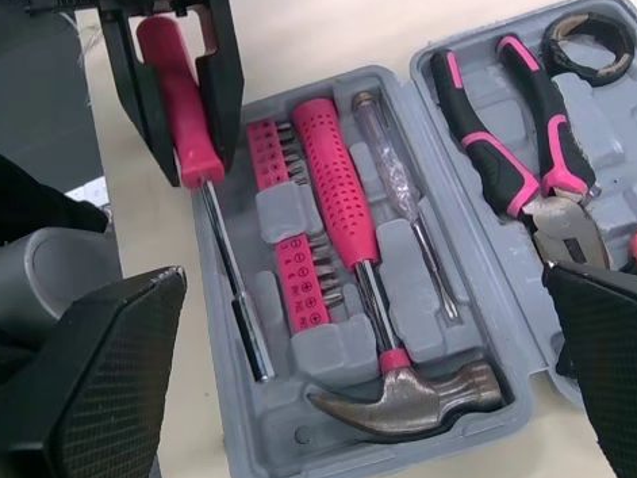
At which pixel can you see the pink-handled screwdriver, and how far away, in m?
[176,109], 0.225 m

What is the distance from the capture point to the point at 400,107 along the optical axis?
274 mm

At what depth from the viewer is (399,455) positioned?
0.197 meters

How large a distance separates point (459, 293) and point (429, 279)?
0.045 ft

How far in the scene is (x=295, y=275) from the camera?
0.243m

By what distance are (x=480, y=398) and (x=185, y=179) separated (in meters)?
0.146

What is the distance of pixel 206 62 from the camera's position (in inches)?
8.37

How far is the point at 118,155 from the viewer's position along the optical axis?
32.7 cm

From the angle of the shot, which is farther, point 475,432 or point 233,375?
point 233,375

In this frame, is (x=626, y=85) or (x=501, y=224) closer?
(x=501, y=224)

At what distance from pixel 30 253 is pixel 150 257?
0.487 feet

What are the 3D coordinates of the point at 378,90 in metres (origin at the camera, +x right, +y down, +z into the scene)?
(0.032, -0.081, 0.289)

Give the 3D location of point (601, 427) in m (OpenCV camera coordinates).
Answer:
(0.045, 0.030, 0.084)

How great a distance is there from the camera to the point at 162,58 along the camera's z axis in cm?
22.6

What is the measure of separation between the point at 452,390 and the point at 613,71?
18.3 centimetres

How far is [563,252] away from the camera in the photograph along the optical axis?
0.224 meters

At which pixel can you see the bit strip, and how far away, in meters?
[302,285], 0.240 meters

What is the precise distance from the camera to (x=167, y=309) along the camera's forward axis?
92 mm

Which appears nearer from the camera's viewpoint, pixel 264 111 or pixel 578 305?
pixel 578 305
